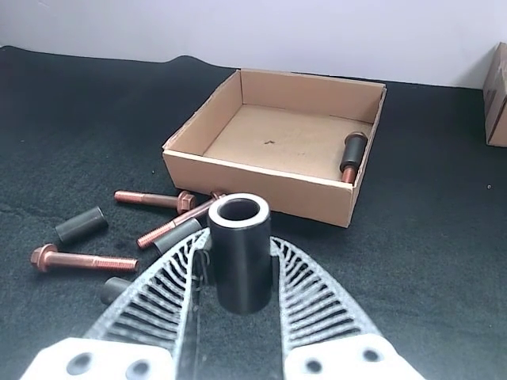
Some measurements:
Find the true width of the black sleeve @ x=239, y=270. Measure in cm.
About 2.0 centimetres.

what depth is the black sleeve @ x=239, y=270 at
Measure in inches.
About 4.6 inches.

